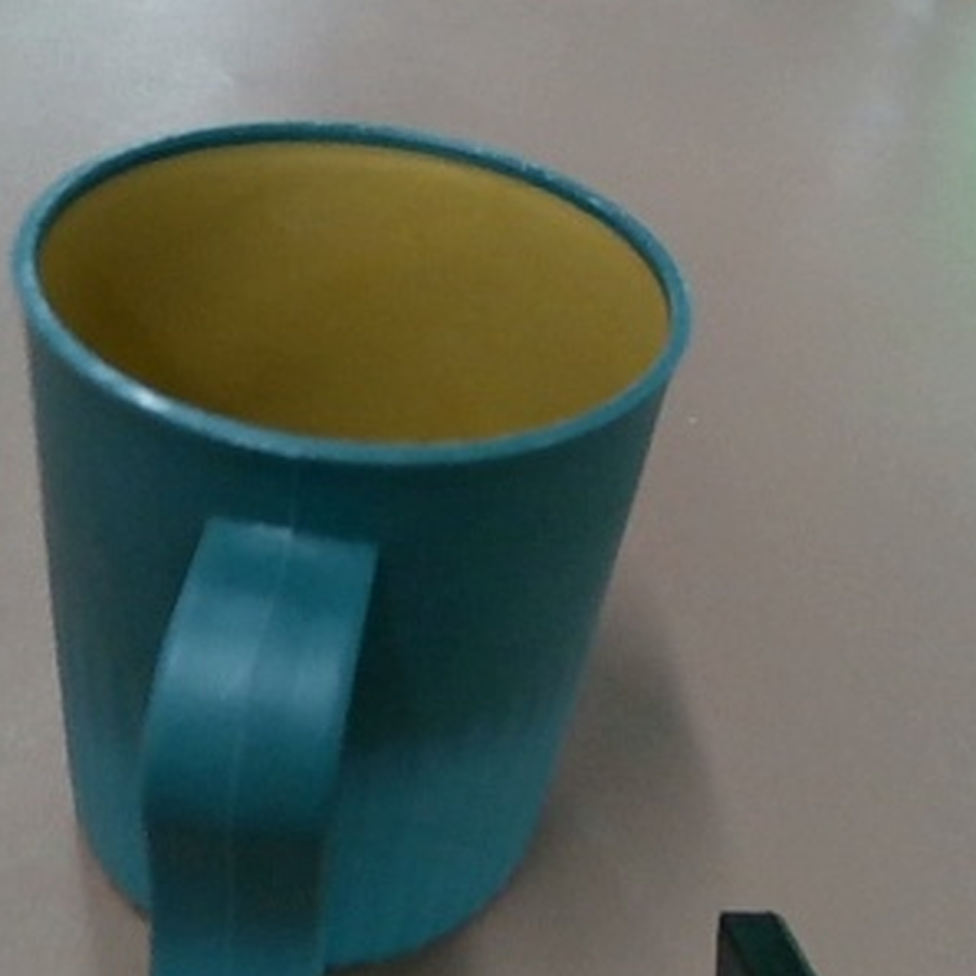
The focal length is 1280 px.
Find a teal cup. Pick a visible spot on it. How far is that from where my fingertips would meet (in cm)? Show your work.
Where the fingertips would meet: pixel (348, 932), depth ≈ 16.4 cm
Teal cup: pixel (356, 363), depth ≈ 20.2 cm
Ahead = object depth - fingertip depth = 20.2 - 16.4 = 3.8 cm
Right of the fingertips ≈ -0.1 cm
Down from the fingertips ≈ -7.6 cm
Straight-line distance = sqrt(ahead^2 + right^2 + down^2) = sqrt(3.8^2 + (-0.1)^2 + (-7.6)^2) = 8.5 cm
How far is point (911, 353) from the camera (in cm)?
35.0
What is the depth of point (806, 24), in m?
0.604
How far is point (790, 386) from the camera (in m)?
0.328
